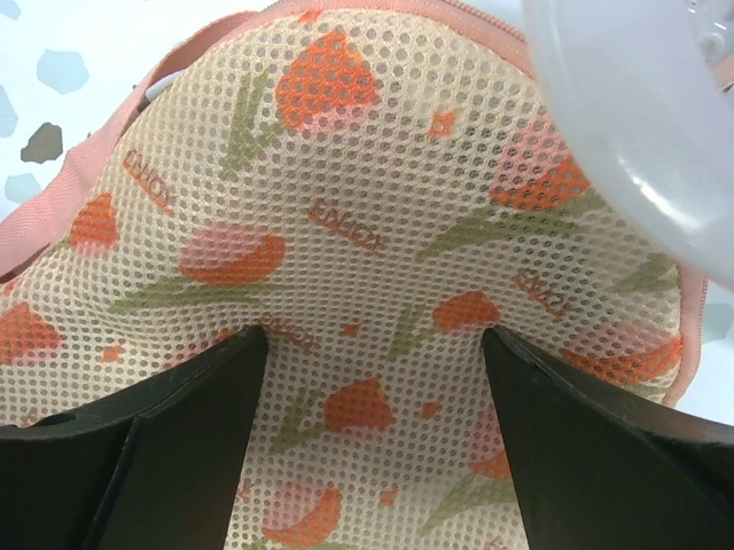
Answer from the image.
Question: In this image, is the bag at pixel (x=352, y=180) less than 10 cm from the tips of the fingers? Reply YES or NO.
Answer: YES

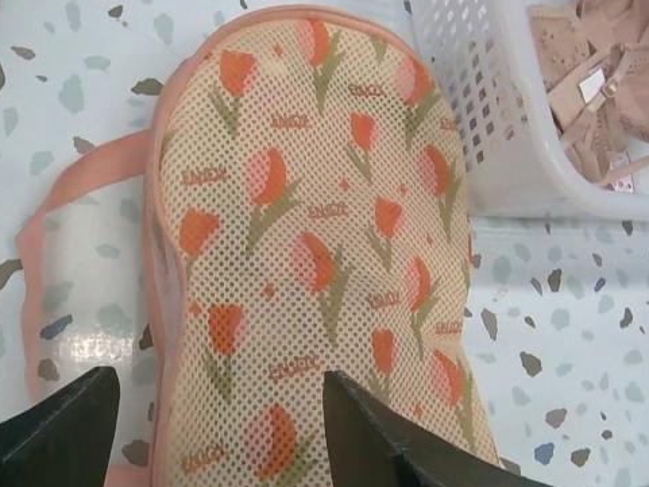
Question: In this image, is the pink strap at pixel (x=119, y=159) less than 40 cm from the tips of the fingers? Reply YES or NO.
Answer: YES

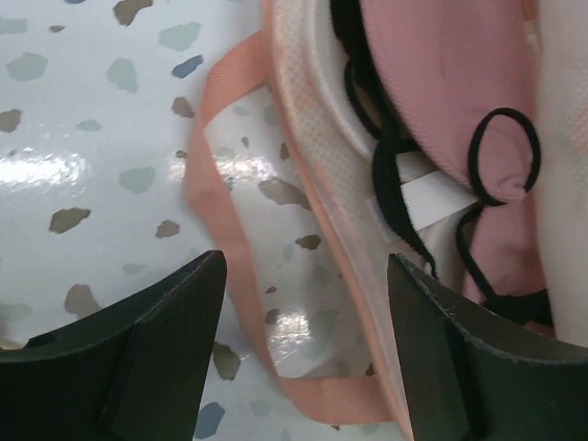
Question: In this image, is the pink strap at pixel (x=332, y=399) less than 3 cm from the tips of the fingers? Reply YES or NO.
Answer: NO

